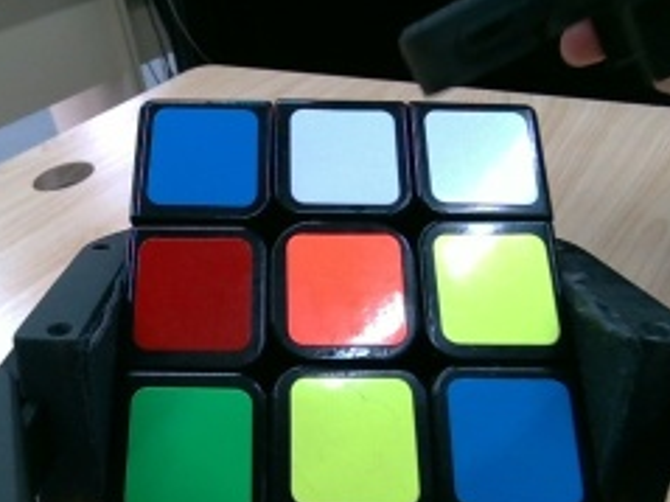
Q: Answer this for the image: the point at x=4, y=124 closer to the camera than the point at x=315, y=194?
A. No
B. Yes
A: A
Q: Tell me the distance from the viewpoint to the point at x=248, y=155.
A. 5.6 centimetres
B. 9.4 centimetres
C. 15.9 centimetres
A: B
Q: What distance separates the point at x=119, y=335 from the camera?
A. 4.7 centimetres
B. 1.5 centimetres
C. 8.2 centimetres
D. 2.7 centimetres
A: C
Q: Distance from the point at x=248, y=155 to the point at x=444, y=110?
A. 1.5 centimetres
B. 0.7 centimetres
C. 7.1 centimetres
D. 3.2 centimetres
A: D
Q: distance camera the point at x=186, y=329
A. 24.3 centimetres
B. 5.0 centimetres
C. 8.4 centimetres
D. 14.3 centimetres
A: C
Q: how far away is the point at x=444, y=110 from the camera in this shot
A. 4.8 centimetres
B. 10.1 centimetres
A: B
